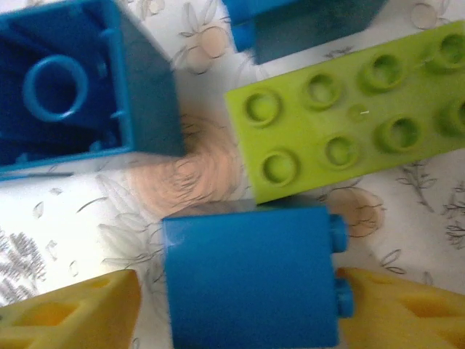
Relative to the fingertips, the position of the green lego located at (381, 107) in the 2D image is higher.
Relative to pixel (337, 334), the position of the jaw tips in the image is higher.
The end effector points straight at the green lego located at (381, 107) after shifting 3.7 cm right and 5.6 cm up.
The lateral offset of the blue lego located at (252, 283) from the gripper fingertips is 0.3 cm right.
